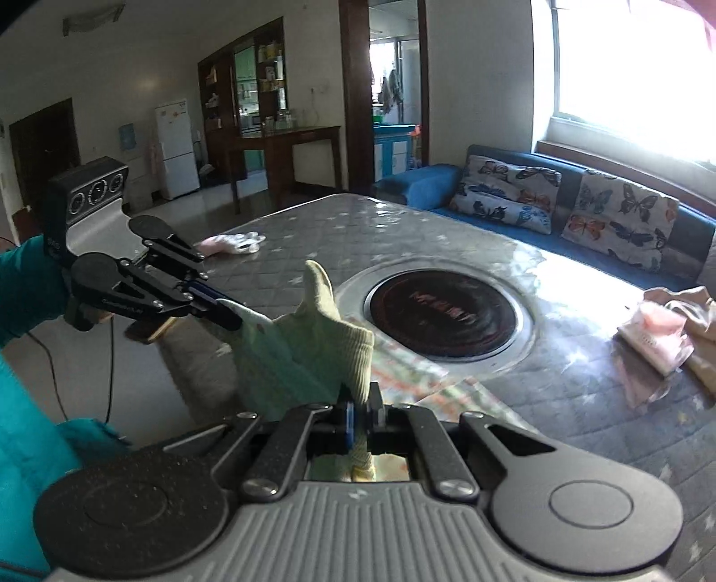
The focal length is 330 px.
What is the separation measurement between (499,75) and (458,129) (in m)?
0.496

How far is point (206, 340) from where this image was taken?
441 millimetres

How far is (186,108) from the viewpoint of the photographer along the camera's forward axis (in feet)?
11.407

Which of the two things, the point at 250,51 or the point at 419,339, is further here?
the point at 250,51

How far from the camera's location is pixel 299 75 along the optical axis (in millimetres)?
2637

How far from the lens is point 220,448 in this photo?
68 mm

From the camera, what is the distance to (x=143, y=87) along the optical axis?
3095 mm

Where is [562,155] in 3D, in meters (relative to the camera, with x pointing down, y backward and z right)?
(-1.002, -1.698, 1.340)

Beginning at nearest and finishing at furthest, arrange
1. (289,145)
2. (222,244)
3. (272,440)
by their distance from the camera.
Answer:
(272,440) → (222,244) → (289,145)

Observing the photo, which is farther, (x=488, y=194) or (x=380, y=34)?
(x=380, y=34)

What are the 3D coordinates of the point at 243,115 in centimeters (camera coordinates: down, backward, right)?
(-266.0, -383.2, -156.1)

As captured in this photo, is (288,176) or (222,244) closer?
(222,244)

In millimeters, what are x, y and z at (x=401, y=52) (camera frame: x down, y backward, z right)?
(-3228, -3249, 553)

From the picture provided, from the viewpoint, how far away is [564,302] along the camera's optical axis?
48.1 cm

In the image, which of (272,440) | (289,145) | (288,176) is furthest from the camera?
(288,176)

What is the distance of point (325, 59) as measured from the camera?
237.1cm

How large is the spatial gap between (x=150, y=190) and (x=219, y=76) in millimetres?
1882

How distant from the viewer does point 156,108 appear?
10.527 ft

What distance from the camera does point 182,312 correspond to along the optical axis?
0.232 meters

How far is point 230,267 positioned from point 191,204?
369.0cm

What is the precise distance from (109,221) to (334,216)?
64.4 centimetres

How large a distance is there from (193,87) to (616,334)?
5.363 m

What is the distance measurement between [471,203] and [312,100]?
2.019 metres
